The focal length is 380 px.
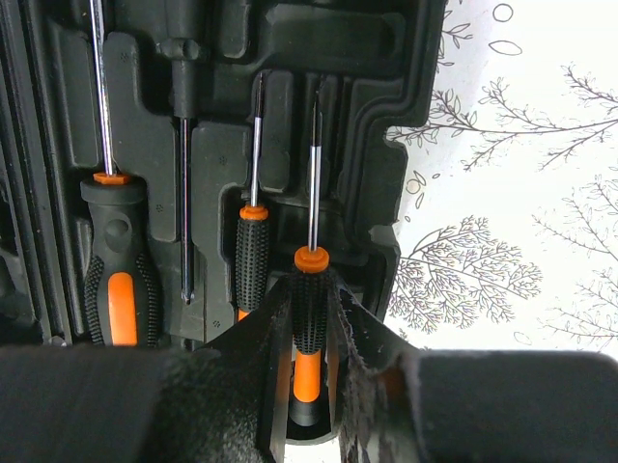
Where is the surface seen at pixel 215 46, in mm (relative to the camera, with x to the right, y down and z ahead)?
(-35, -68, 135)

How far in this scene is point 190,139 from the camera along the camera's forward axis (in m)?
0.142

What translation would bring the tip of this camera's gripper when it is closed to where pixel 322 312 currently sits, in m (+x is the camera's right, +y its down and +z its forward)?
(0.004, 0.008, -0.015)

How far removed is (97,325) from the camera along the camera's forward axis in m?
0.166

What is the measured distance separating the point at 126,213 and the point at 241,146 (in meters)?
0.059

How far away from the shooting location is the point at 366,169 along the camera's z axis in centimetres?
12.3

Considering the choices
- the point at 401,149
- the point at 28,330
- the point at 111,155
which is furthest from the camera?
the point at 28,330

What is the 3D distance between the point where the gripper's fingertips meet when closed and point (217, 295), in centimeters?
4.3

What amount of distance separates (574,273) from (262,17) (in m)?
0.157

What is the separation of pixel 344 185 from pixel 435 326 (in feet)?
0.282

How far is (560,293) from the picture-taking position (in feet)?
0.515

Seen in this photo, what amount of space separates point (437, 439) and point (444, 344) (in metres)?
0.160

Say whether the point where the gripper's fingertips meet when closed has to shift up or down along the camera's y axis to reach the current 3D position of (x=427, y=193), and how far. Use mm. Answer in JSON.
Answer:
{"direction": "up", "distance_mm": 36}

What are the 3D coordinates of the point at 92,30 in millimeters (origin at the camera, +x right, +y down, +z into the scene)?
(-81, -76, 138)

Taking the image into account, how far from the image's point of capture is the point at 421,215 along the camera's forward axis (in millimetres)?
158

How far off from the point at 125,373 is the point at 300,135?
4.47 inches

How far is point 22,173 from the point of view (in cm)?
15.4

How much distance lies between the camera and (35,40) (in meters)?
0.136

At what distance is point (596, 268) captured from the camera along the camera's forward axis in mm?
151

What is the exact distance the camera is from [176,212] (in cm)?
15.3

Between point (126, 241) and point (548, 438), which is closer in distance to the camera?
point (548, 438)

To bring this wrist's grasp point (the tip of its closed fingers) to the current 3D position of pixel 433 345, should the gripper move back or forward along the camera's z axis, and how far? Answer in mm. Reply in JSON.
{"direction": "forward", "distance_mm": 28}

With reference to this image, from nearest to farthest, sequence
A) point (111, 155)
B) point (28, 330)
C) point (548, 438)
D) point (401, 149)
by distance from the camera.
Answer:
point (548, 438) < point (401, 149) < point (111, 155) < point (28, 330)

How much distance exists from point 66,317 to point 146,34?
131 mm

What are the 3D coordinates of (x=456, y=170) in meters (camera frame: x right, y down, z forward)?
(0.057, -0.026, 0.149)

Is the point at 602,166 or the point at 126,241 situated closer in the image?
the point at 602,166

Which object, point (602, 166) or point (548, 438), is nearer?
point (548, 438)
